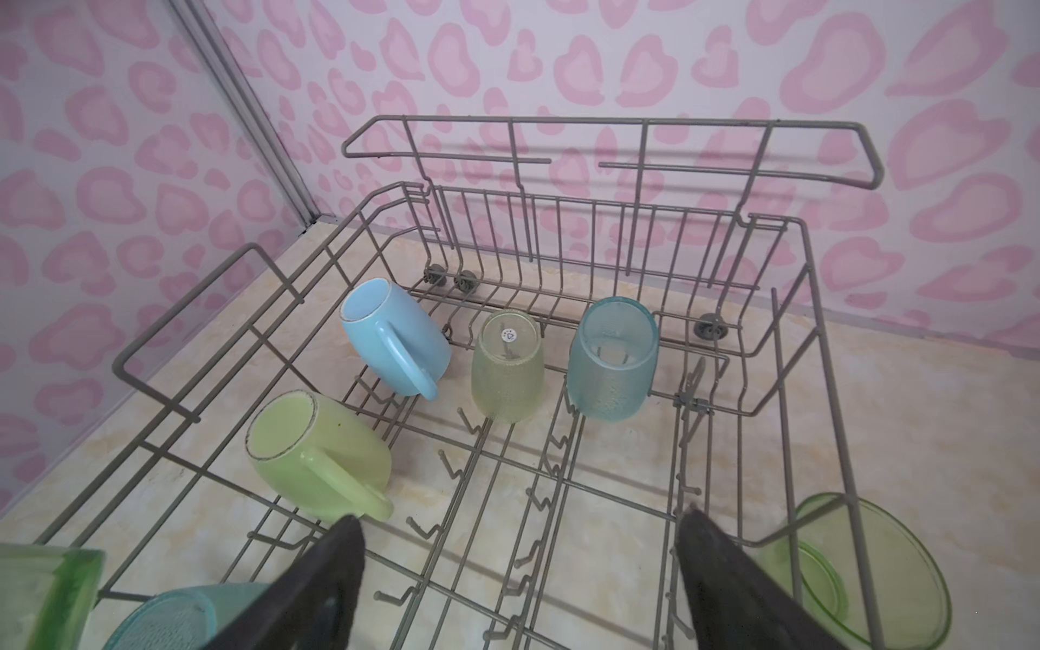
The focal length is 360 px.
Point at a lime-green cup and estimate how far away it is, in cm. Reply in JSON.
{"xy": [319, 456], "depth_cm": 26.9}
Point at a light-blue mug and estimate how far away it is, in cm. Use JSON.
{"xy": [395, 335], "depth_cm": 34.1}
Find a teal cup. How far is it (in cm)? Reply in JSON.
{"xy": [612, 366], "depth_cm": 26.8}
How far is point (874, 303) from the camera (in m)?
0.451
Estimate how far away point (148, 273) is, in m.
0.556
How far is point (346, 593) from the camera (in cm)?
8.7
